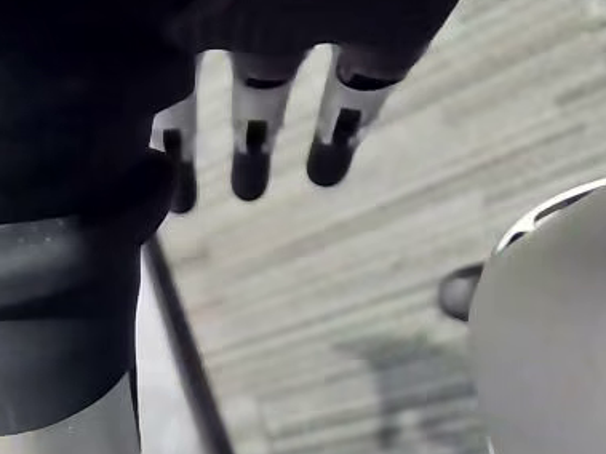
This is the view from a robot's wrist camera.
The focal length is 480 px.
Query: Need depth of the surface at (398, 267) from the camera. Use a full sentence.
Result: The distance from the camera to the surface at (398, 267) is 60.4 cm.
Query: How far are the surface at (293, 453) and the surface at (191, 83) from each other? Use a full sentence.
Result: A straight line from the surface at (293, 453) to the surface at (191, 83) would be 64.3 cm long.
Query: Find the distance between the surface at (191, 83) and the camera. Use a full sentence.
Result: The camera sees the surface at (191, 83) at a depth of 6.4 cm.
Query: In this image, is the surface at (293, 453) over 140 cm away from the camera? True or false?
Result: False.
Query: How far is the surface at (200, 330) from me, looking through this camera? Use a full sentence.
Result: The surface at (200, 330) lies at roughly 67.0 cm from the camera.
Query: distance from camera to the surface at (195, 314)? Use a full sentence.
Result: The surface at (195, 314) is at a depth of 67.2 cm.
